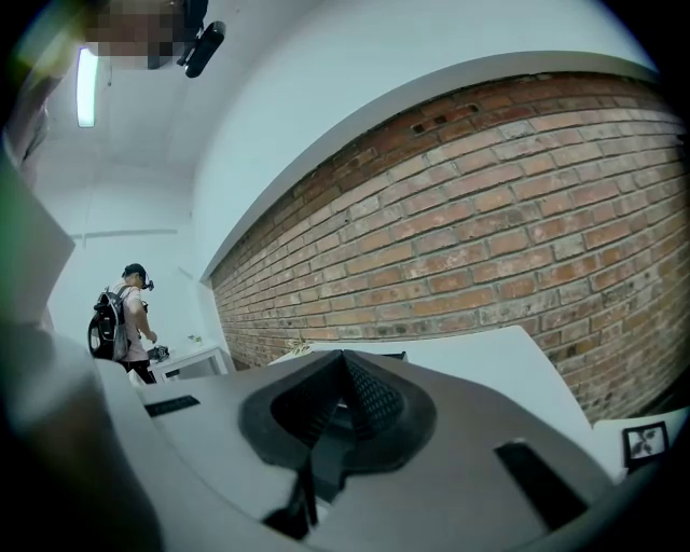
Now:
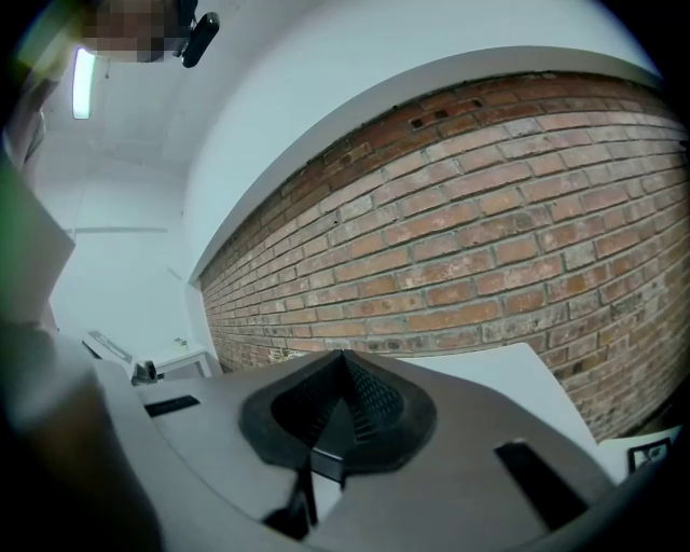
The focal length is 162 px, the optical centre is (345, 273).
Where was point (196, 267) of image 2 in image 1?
[208, 267]
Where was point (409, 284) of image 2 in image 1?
[413, 274]
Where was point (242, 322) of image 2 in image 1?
[256, 317]
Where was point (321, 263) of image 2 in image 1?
[334, 258]
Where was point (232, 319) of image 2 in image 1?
[246, 314]
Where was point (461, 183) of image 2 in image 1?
[459, 184]
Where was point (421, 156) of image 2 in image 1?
[422, 160]
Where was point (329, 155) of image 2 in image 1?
[338, 159]
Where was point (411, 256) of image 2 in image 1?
[414, 249]
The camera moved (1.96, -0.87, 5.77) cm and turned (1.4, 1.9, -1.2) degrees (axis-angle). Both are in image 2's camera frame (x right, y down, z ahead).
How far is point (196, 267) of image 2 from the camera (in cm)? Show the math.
Match in image 1: (208, 267)
Lens distortion: too large to triangulate
Depth ≈ 113.8 cm
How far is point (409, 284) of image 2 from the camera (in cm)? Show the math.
Match in image 1: (413, 274)
Lens distortion: small
Without the rotation = (413, 274) rotated by (-1.4, -1.9, 1.2) degrees = (407, 279)
Shift in y = 279 - 284 = -5 px, too small to triangulate
Depth ≈ 39.5 cm
